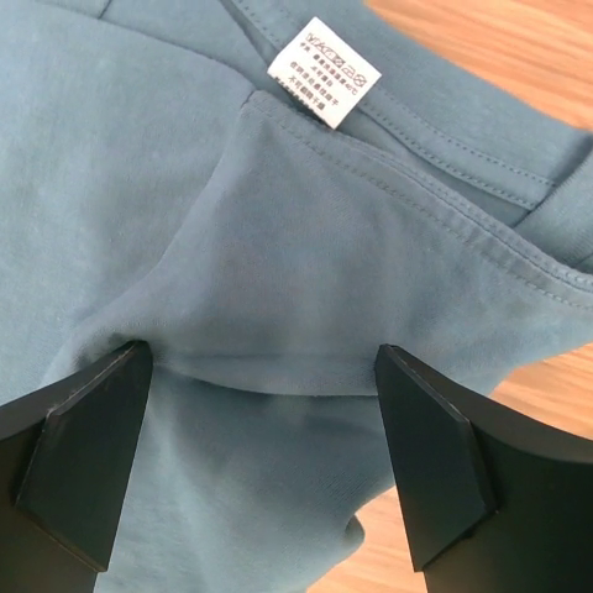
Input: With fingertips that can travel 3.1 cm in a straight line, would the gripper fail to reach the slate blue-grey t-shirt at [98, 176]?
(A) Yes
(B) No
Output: A
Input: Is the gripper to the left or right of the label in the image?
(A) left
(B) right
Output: A
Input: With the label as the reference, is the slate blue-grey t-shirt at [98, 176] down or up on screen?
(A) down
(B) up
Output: A
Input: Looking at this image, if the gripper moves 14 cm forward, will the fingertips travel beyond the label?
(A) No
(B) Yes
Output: B
